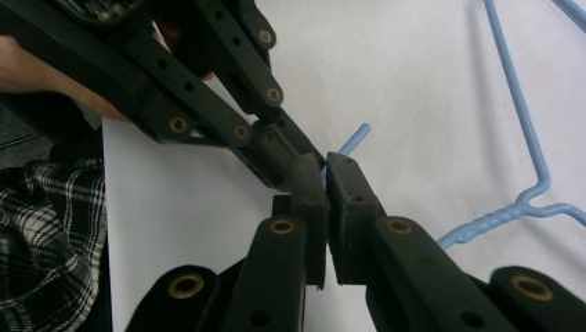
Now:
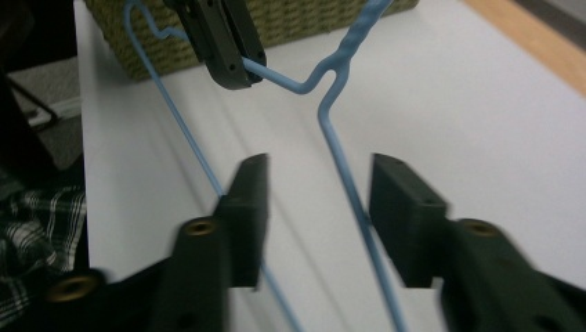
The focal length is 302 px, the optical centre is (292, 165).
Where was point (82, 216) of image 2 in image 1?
[103, 211]
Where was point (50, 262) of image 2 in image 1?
[71, 267]
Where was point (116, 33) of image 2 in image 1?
out of view
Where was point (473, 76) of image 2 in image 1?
out of view
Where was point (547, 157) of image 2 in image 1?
out of view
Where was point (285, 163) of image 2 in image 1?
[429, 146]
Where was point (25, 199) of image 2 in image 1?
[37, 176]
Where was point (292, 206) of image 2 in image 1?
[449, 228]
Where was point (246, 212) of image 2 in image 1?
on the gripper
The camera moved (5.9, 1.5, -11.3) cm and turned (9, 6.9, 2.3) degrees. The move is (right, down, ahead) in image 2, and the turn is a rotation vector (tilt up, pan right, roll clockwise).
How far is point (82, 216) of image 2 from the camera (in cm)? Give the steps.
In image 1: (103, 211)
Lens distortion: small
With the camera's turn undone = (103, 211) rotated by (-9, -6.9, -2.3) degrees = (42, 277)
Parallax in y = 277 − 216 = 61 px
Pixels from centre = 277 − 165 = 112 px
Depth = (focal length × move down − pixels from centre × move ahead) ÷ parallax = (302 × 1.5 − 112 × (-11.3)) ÷ 61 = (453 − (-1265.6)) ÷ 61 = 1718.6 ÷ 61 = 28.2 cm
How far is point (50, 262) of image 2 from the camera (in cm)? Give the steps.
In image 1: (71, 267)
Lens distortion: small
With the camera's turn undone = (71, 267) rotated by (-9, -6.9, -2.3) degrees = (-5, 350)
Parallax in y = 350 − 262 = 88 px
Pixels from centre = 350 − 165 = 185 px
Depth = (focal length × move down − pixels from centre × move ahead) ÷ parallax = (302 × 1.5 − 185 × (-11.3)) ÷ 88 = (453 − (-2090.5)) ÷ 88 = 2543.5 ÷ 88 = 28.9 cm
